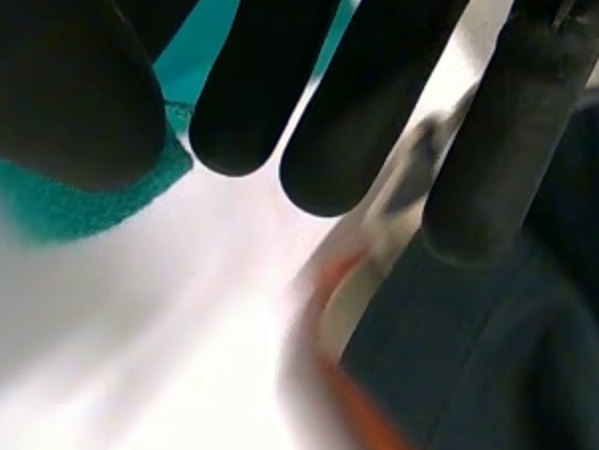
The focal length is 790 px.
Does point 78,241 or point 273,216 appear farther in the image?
point 273,216

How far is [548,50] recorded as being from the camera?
11.6 centimetres

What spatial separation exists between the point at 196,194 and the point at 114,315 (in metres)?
0.06

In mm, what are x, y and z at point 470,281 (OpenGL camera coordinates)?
(47, -16, -222)

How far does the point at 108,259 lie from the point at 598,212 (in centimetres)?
13.0

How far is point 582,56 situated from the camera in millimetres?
117

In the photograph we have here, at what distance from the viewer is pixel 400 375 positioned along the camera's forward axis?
0.723 feet

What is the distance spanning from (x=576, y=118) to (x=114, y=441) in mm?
148

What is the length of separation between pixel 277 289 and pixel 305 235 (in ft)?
0.11

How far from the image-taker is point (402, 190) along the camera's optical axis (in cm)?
32.1

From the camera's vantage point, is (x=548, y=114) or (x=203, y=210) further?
(x=203, y=210)

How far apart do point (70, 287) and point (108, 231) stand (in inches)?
0.93

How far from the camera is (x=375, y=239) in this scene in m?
0.26

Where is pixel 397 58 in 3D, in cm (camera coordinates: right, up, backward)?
(1.5, 2.6, -12.8)

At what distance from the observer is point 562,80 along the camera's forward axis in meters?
0.12

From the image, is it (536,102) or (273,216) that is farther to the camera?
(273,216)

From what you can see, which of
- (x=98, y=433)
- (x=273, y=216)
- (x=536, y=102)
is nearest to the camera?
(x=536, y=102)

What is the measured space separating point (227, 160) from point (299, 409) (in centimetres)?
14.5

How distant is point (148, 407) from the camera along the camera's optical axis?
207mm

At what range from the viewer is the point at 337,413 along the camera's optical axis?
272mm

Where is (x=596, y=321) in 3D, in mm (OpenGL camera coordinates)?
(77, -25, -212)

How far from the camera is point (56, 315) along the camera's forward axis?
193mm

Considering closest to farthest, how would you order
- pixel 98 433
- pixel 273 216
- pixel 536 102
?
pixel 536 102 < pixel 98 433 < pixel 273 216
